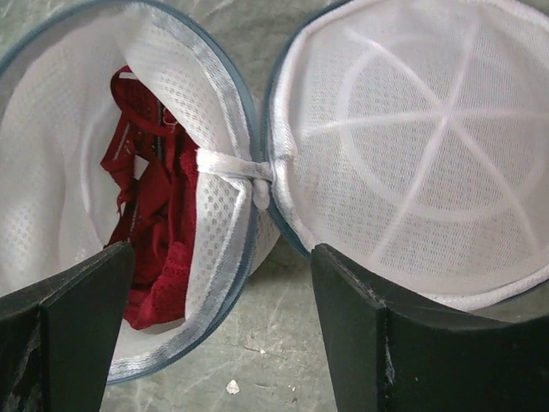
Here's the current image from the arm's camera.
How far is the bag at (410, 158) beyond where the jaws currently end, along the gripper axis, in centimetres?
3.3
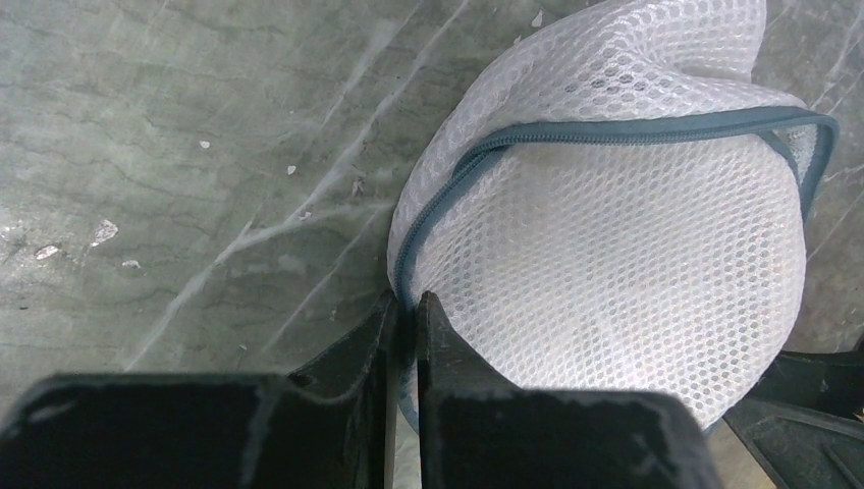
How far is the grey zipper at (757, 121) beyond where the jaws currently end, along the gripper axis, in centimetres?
2.6
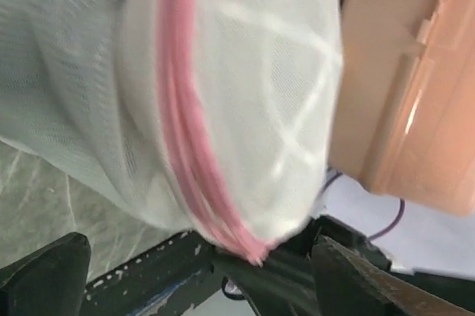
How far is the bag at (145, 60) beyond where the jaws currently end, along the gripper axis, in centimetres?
2.3
